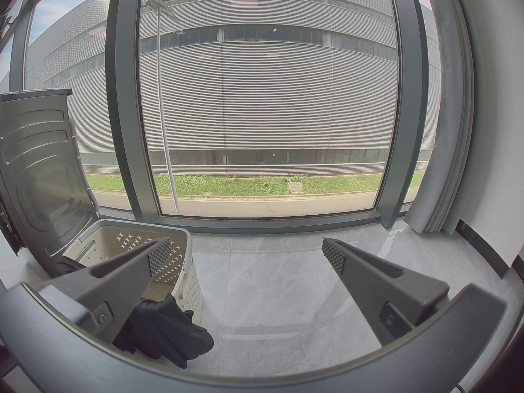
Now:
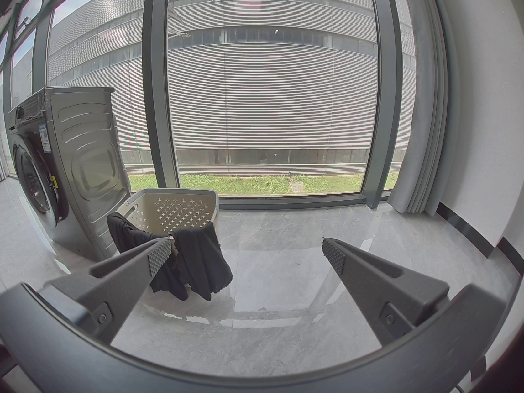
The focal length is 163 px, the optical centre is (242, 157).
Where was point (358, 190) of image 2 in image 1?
[369, 203]
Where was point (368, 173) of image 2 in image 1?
[384, 187]
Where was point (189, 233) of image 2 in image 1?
[141, 311]
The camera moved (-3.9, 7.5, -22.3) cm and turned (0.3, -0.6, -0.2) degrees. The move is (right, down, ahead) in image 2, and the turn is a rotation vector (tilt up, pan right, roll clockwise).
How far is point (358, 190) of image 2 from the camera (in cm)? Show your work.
Match in image 1: (369, 203)
Lens distortion: too large to triangulate
Depth ~ 112.6 cm
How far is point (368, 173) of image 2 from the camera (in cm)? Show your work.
Match in image 1: (384, 187)
Lens distortion: too large to triangulate
Depth ~ 103.4 cm
